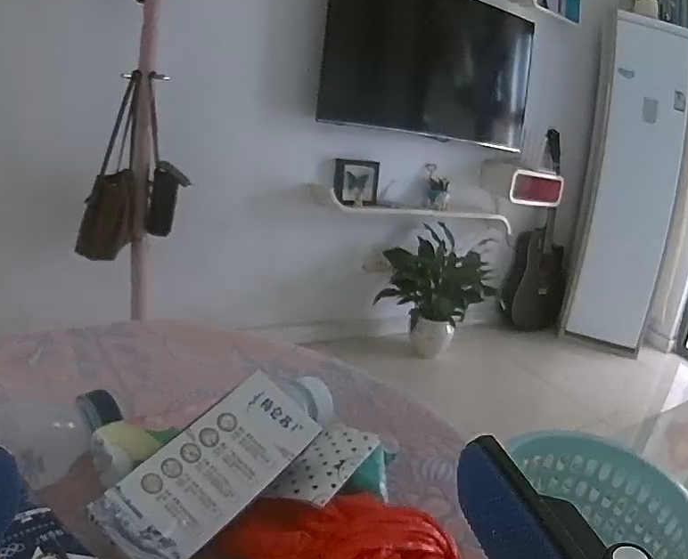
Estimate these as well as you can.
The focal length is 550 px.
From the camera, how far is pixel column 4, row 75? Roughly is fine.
About 1.4 m.
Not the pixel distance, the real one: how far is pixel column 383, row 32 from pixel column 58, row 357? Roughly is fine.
It's about 1.8 m.
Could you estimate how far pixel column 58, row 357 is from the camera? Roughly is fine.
0.4 m, roughly.
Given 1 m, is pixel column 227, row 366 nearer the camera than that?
Yes.
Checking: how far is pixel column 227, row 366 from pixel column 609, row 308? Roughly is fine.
Close to 2.6 m.
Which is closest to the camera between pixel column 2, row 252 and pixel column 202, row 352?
Pixel column 202, row 352 is nearer the lens.
